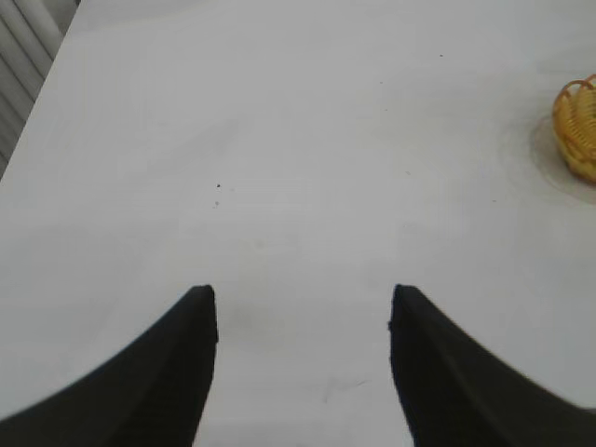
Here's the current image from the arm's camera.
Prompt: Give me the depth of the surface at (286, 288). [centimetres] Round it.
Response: 37 centimetres

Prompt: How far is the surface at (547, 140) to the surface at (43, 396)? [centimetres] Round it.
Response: 46 centimetres

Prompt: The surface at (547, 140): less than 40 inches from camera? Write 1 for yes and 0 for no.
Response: 1

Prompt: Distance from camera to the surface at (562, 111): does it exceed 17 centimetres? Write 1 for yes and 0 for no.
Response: 1

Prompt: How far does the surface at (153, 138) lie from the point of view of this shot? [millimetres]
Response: 465 millimetres

